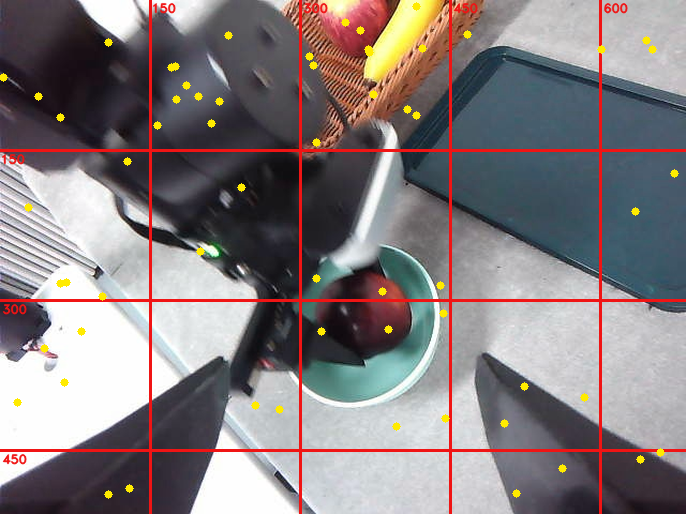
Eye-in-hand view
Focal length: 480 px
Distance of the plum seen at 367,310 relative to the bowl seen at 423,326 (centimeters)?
5.4 cm
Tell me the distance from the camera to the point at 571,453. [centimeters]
7.8 cm
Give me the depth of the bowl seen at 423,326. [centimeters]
33.8 cm
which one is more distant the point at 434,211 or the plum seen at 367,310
the point at 434,211
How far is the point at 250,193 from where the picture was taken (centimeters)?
22.3 cm
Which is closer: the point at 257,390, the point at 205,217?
the point at 205,217
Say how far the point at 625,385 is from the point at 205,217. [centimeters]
27.8 cm
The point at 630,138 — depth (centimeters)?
38.2 cm
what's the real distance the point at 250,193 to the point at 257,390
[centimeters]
23.5 cm
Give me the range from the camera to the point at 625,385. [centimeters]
31.2 cm
